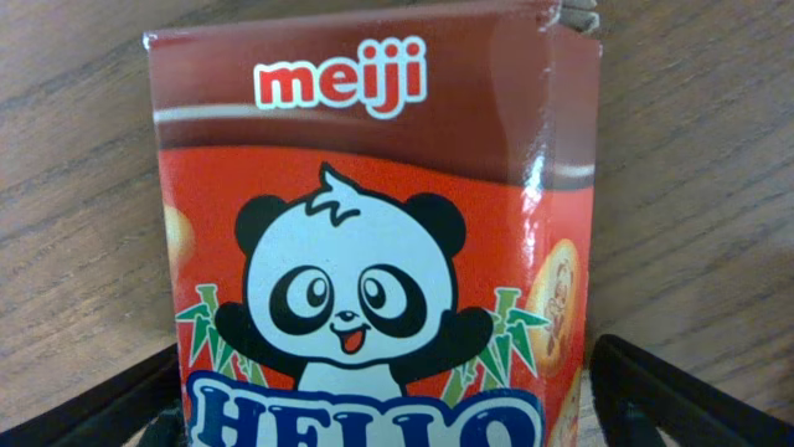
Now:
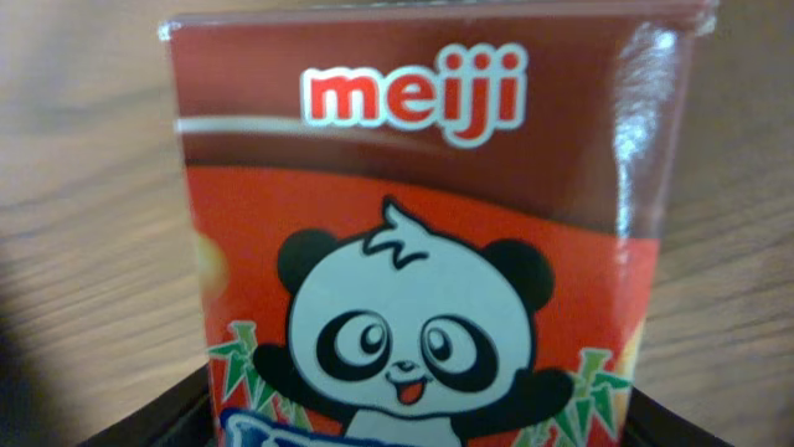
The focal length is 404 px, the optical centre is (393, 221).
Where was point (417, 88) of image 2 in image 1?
moved
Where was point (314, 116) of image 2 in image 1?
moved
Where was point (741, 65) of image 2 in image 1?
[624, 54]
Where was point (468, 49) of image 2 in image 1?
moved
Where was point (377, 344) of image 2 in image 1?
moved
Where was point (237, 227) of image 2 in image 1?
moved
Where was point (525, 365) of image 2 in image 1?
moved
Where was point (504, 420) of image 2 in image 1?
moved
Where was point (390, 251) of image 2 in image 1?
moved
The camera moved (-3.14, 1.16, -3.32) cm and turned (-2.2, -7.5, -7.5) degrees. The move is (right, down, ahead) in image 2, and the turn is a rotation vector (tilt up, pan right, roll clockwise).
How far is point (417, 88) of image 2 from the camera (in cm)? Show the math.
Match in image 1: it moved, so can't triangulate
Depth ≈ 4.8 cm
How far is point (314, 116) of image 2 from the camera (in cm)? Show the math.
Match in image 1: it moved, so can't triangulate
Depth ≈ 5.0 cm
